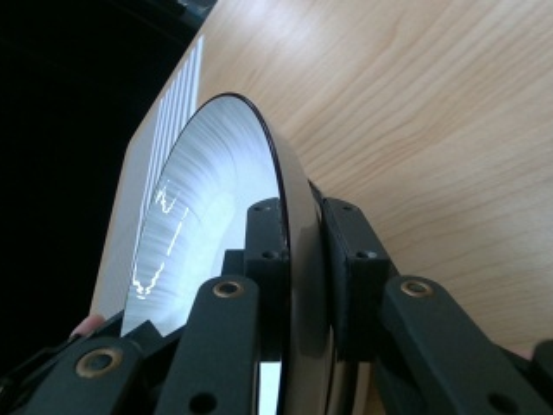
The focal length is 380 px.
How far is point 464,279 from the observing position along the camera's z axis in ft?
0.426

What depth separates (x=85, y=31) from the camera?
1332 millimetres

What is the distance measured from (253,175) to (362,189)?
0.053 metres

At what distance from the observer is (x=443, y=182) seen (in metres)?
0.148

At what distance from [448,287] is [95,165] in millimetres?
1411

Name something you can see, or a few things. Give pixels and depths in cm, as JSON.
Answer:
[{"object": "plate", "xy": [208, 215], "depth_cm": 20.2}]

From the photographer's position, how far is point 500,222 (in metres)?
0.126

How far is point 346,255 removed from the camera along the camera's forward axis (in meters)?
0.078

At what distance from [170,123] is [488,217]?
1.554 feet

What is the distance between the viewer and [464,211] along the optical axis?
0.451ft

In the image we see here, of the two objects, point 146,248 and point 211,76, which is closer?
point 146,248

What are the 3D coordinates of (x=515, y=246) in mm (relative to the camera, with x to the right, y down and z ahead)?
(76, 12, 120)

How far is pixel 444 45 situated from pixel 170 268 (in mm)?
175

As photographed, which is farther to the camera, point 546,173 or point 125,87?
point 125,87

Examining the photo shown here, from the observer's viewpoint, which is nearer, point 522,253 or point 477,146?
point 522,253

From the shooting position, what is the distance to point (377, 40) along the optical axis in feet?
0.675

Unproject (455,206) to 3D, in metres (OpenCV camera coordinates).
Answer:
(0.066, 0.000, 0.141)

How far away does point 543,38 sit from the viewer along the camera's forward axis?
13.2 centimetres
